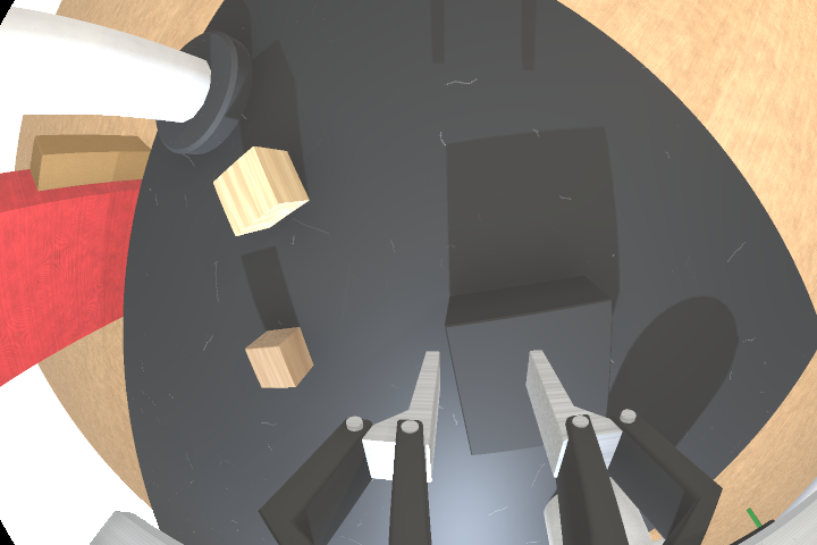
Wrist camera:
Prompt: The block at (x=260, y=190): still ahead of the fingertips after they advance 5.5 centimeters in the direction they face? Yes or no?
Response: no

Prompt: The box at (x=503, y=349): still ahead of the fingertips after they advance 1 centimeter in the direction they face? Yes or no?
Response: yes

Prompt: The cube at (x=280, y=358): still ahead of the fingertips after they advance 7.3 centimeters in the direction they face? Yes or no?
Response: no

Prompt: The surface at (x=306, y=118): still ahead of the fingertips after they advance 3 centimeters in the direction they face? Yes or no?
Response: yes

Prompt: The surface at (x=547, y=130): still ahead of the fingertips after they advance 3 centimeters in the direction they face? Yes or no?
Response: yes

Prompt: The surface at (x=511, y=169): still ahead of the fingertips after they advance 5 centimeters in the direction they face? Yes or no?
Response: yes

